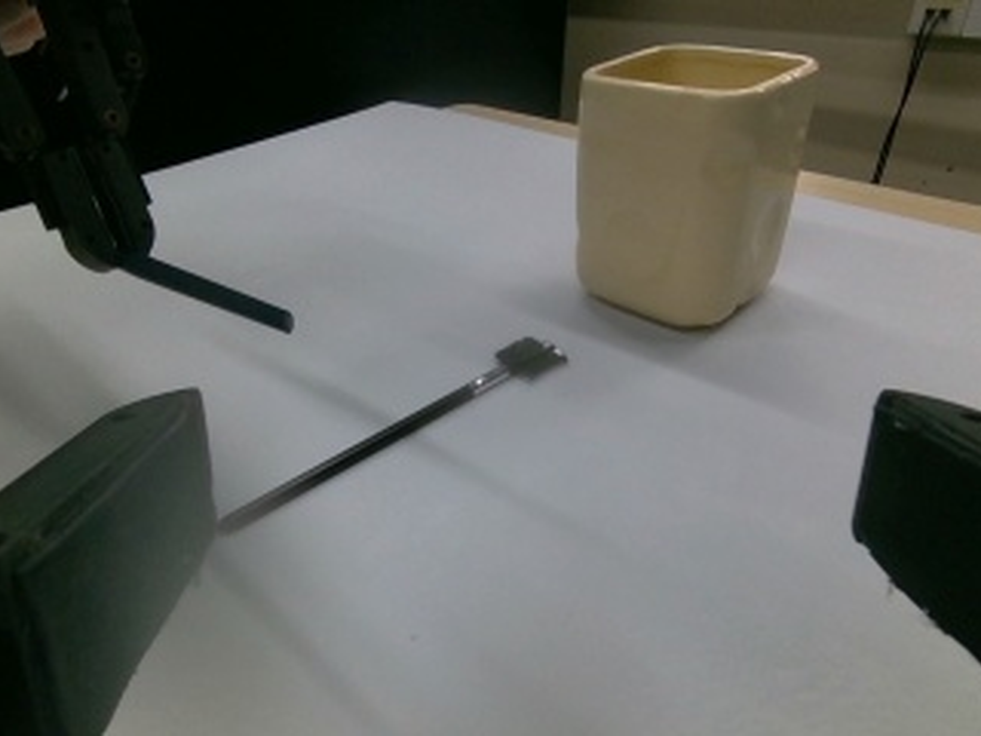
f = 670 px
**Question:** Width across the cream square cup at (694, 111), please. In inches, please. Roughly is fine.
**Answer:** 4 inches

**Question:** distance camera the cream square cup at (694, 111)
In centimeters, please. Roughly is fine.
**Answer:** 26 centimeters

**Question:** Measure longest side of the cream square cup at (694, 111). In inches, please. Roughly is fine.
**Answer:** 5 inches

